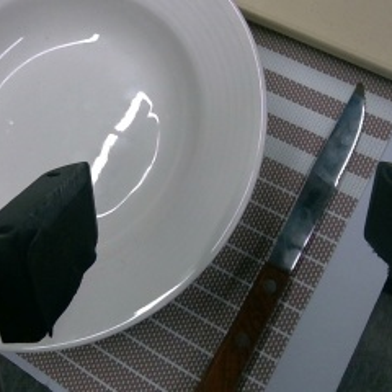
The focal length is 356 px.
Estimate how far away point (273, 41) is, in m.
0.199
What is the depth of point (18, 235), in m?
0.068
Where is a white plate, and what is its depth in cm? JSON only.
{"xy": [56, 147], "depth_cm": 19.3}
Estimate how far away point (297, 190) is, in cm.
18.1
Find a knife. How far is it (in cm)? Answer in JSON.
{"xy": [293, 245], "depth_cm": 17.3}
